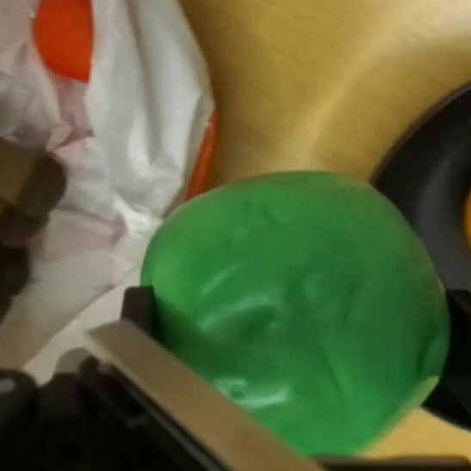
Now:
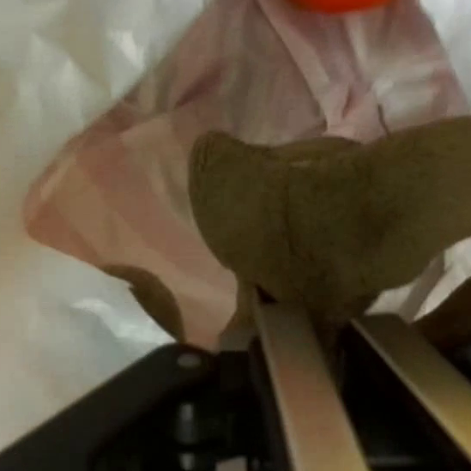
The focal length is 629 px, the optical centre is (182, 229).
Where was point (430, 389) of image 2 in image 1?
on the gripper
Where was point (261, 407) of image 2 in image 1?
on the gripper
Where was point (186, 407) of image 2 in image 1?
on the gripper
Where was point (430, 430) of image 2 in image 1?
on the gripper
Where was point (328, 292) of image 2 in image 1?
moved
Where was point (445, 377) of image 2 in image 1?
on the gripper
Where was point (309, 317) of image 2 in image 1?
on the gripper
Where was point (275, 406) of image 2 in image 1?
on the gripper
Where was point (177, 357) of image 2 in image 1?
on the gripper
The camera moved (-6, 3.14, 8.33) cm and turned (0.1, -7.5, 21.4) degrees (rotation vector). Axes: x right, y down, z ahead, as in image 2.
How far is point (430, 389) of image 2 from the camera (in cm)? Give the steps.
Match in image 1: it moves with the camera, so can't triangulate
Depth ≈ 10.4 cm
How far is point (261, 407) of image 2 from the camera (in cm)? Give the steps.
Match in image 1: it moves with the camera, so can't triangulate
Depth ≈ 10.5 cm
